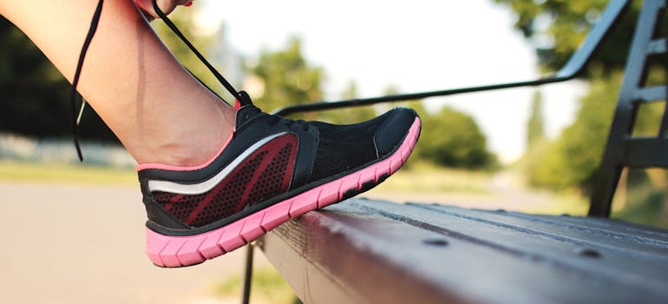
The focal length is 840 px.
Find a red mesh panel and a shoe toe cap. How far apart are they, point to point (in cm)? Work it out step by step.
Red mesh panel: pixel (239, 186), depth ≈ 72.6 cm
Shoe toe cap: pixel (394, 130), depth ≈ 77.9 cm
Difference across the image ≈ 14.7 cm
Depth difference = 77.9 - 72.6 = 5.3 cm
Straight-line distance = sqrt(difference across the image^2 + depth difference^2) = sqrt(14.7^2 + 5.3^2) = 15.6 cm
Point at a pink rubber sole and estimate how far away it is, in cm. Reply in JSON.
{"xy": [271, 214], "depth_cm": 72.2}
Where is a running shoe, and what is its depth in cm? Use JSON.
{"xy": [265, 181], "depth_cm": 73.2}
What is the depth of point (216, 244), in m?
0.707
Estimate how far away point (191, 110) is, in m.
0.735
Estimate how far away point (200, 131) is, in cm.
73.5
